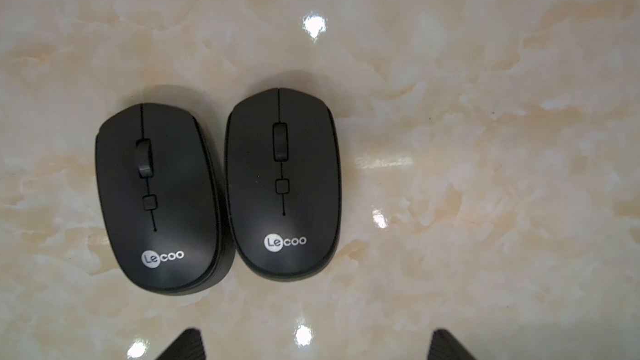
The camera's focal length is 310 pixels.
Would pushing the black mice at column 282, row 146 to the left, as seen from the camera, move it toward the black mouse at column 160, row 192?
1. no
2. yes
2
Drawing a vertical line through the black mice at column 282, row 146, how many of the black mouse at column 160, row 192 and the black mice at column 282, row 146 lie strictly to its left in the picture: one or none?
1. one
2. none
1
